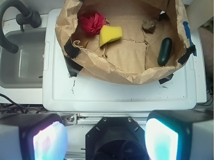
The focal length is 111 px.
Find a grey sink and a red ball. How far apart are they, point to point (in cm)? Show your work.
Grey sink: at (23, 66), depth ≈ 32.2 cm
Red ball: at (92, 22), depth ≈ 25.6 cm
Gap across the image ≈ 23.6 cm
Depth gap = 32.2 − 25.6 = 6.6 cm
Total distance = √(gap across the image² + depth gap²) = √(23.6² + 6.6²) = 24.5 cm
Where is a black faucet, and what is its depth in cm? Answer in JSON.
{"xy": [33, 19], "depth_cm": 29.4}
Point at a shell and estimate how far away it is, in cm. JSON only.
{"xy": [85, 42], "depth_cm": 29.0}
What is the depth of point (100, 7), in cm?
28.3
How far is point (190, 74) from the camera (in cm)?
28.4
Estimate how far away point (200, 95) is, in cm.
27.8
